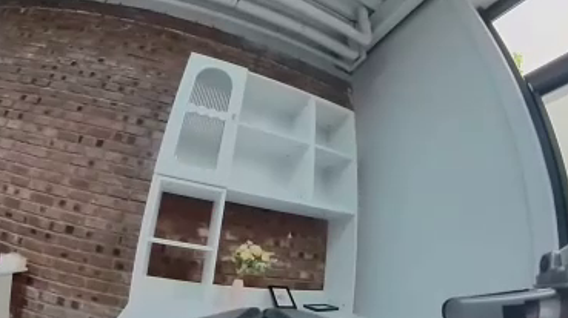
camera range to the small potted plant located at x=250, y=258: 1027 millimetres
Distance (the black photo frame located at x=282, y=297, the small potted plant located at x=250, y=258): 276 millimetres
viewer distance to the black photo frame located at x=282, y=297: 1087 millimetres
